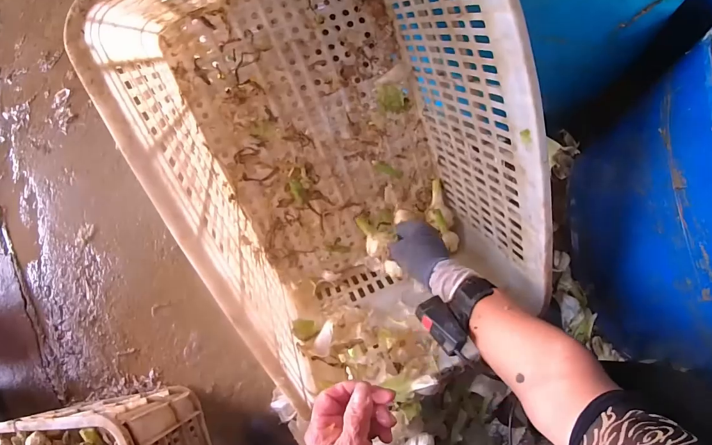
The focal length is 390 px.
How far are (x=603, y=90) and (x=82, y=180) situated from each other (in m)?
1.037

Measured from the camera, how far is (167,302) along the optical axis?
64.9 centimetres

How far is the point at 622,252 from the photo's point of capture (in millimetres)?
521

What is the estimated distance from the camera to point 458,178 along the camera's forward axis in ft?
1.865

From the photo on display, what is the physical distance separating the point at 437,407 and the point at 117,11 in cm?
64.6

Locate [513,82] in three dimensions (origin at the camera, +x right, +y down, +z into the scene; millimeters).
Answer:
(154, -138, 342)

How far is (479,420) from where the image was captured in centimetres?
58.1

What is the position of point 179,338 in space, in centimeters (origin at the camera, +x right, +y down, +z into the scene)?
(-31.9, 20.8, 63.9)

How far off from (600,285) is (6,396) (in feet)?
4.090

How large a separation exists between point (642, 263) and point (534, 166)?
0.975ft

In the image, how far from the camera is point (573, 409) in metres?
0.258

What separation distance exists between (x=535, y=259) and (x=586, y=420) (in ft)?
0.764

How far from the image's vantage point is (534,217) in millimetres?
408

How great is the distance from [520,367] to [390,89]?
1.355ft

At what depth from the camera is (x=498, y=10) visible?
30.4 cm

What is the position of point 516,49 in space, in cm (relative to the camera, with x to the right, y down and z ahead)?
(14.8, -16.0, 31.3)

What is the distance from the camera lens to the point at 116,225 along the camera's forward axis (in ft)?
2.210

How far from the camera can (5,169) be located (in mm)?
676
